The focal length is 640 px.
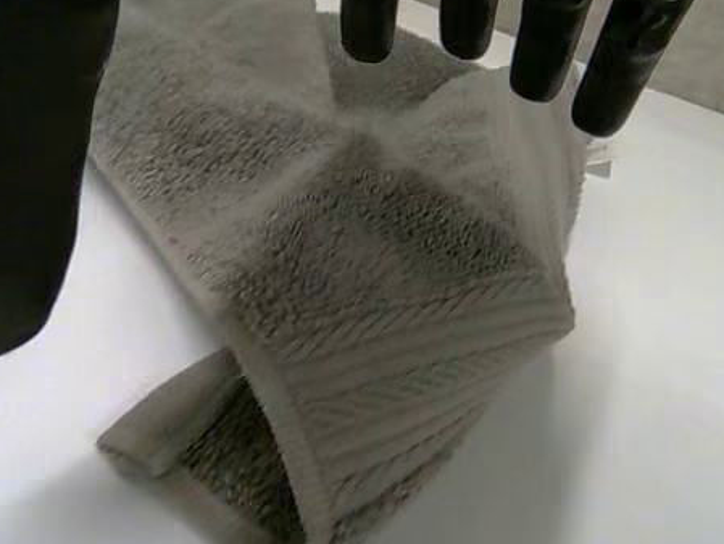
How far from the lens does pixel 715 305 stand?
28.1 centimetres

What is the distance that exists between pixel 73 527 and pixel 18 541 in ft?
0.036

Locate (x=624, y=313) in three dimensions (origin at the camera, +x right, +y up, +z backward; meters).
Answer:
(0.108, -0.017, -0.263)

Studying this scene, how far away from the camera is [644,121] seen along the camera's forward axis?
524 millimetres

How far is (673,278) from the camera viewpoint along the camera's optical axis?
295 millimetres

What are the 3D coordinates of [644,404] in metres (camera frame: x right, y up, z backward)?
(0.097, -0.045, -0.219)

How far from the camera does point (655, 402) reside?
8.70 inches

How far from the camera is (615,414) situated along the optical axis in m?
0.213

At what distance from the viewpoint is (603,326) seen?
0.252 metres

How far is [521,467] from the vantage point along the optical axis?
0.187m

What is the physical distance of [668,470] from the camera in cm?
19.8

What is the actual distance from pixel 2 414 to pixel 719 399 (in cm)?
22.9

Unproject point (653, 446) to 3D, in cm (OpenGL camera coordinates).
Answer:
(9.3, -5.6, -20.5)

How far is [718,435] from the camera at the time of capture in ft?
0.700
